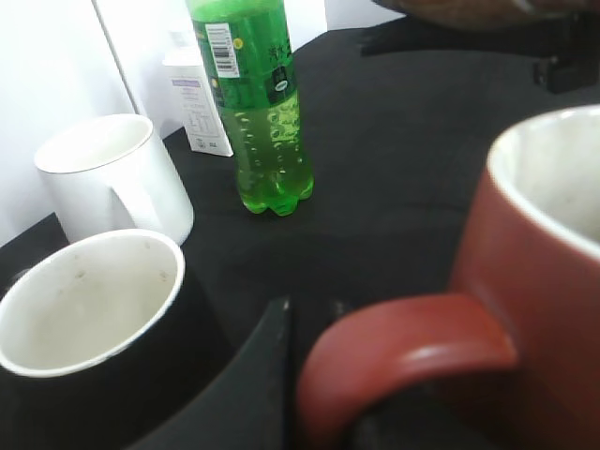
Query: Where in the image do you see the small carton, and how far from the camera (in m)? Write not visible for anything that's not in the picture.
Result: (x=202, y=113), 0.44 metres
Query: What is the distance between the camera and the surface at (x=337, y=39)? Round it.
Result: Approx. 0.71 metres.
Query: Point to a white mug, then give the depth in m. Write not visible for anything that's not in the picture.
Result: (x=112, y=178), 0.29 metres
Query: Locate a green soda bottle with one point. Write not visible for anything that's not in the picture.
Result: (x=256, y=103)
